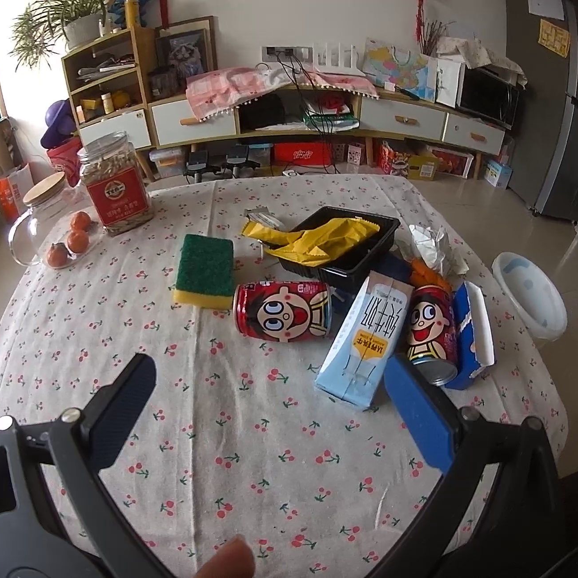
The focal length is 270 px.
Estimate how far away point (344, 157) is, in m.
1.28
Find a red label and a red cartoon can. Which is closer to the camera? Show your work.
Red label: at (118, 197), depth ≈ 35.8 cm
Red cartoon can: at (286, 311), depth ≈ 23.6 cm
Depths: 23.6 < 35.8
Closer: red cartoon can
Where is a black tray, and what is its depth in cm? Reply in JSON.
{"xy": [346, 274], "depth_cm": 24.2}
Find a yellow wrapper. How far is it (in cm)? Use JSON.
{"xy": [314, 247], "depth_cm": 25.8}
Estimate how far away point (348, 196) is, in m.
0.44
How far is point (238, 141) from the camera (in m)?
1.16
